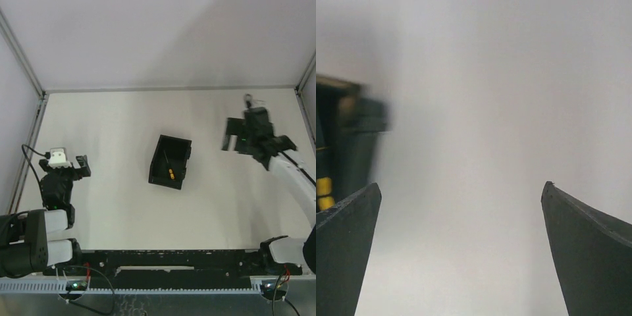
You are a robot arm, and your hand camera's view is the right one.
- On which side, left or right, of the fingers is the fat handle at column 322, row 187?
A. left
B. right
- A. left
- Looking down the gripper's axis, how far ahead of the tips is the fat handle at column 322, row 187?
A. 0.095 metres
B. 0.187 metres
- A. 0.095 metres
